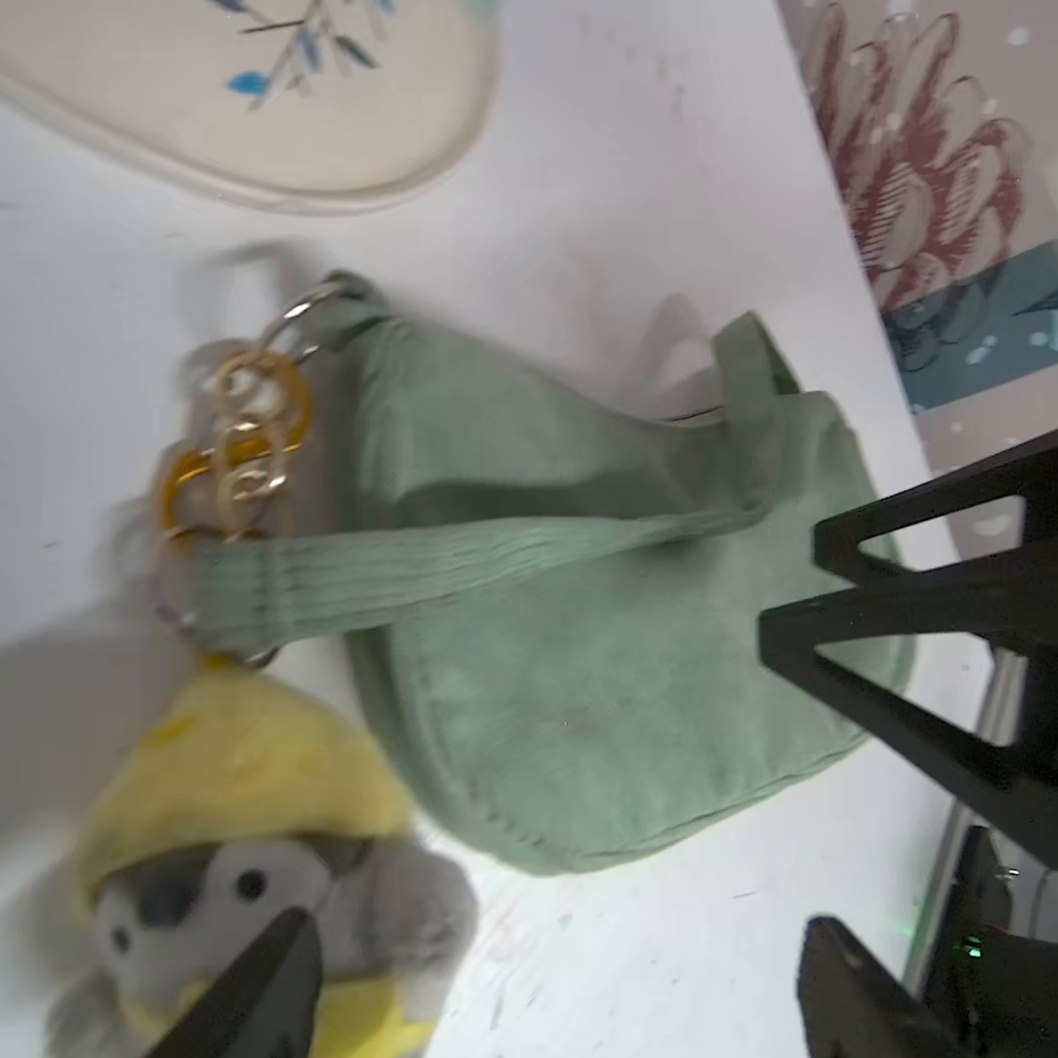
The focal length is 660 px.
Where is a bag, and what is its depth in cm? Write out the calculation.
Location: (567, 556)
Edges: (518, 865), (544, 377)
Size in the image = sqrt((544 - 518)**2 + (865 - 377)**2) = 489 px
True size ~ 12.9 cm
Distance from the camera = focal length * true size / size in the image = 660 * 12.9 / 489 = 17.4 cm
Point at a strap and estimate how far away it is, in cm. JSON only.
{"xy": [320, 585], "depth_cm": 14.3}
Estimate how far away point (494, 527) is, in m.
0.166
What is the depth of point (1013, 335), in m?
0.519
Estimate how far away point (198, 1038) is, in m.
0.070
